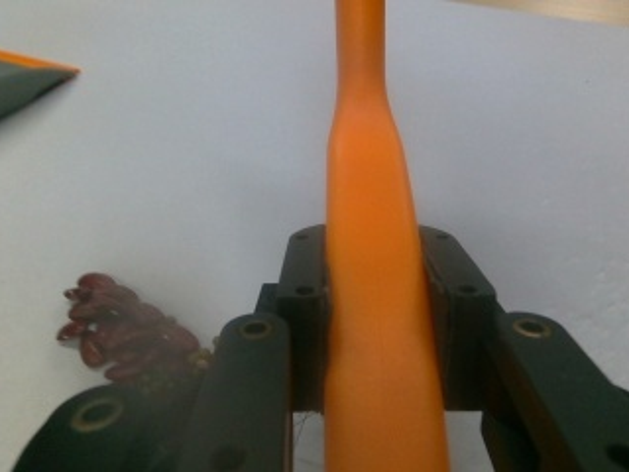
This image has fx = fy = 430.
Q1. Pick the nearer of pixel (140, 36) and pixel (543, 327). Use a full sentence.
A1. Checking pixel (140, 36) against pixel (543, 327), the one with less depth is pixel (543, 327).

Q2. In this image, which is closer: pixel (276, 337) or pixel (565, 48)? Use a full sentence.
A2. Of the two, pixel (276, 337) and pixel (565, 48), the one nearest the camera is pixel (276, 337).

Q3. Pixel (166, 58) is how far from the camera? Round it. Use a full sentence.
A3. The distance from the camera to pixel (166, 58) comes out to 12 in.

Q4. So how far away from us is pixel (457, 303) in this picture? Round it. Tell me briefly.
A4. Pixel (457, 303) has a depth from the camera of 3 in.

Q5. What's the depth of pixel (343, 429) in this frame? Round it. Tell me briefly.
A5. Pixel (343, 429) has a depth from the camera of 3 in.

